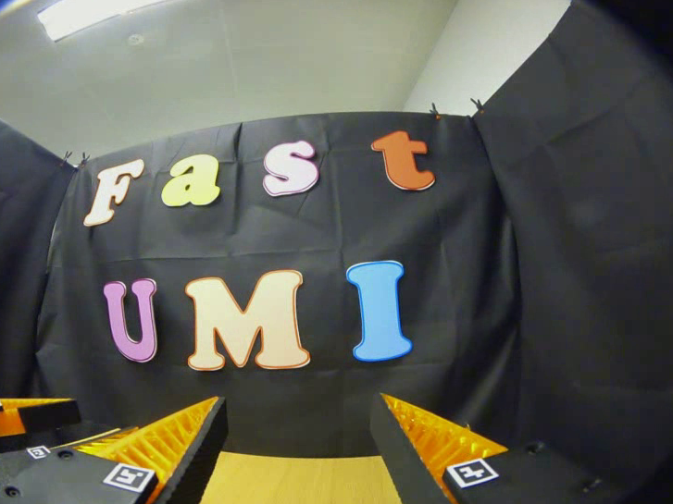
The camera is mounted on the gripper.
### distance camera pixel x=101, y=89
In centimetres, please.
159.8

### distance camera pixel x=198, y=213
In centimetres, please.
95.4

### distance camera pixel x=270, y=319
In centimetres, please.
82.6

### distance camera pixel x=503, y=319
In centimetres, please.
80.3

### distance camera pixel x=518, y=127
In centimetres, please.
81.5

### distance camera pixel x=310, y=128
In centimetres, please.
110.3

